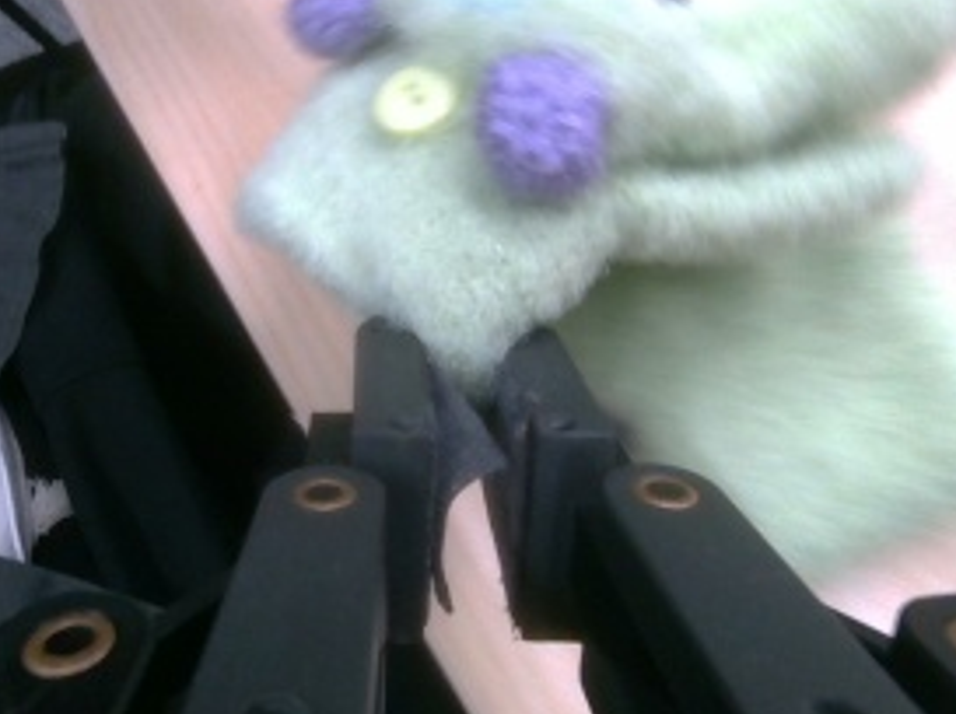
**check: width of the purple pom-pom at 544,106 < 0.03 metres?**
Yes.

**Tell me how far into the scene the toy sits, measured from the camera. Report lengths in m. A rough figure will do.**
0.08 metres.

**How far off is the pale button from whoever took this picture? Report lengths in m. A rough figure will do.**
0.09 metres.

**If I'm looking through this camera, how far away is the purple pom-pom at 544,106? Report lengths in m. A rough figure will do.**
0.08 metres.

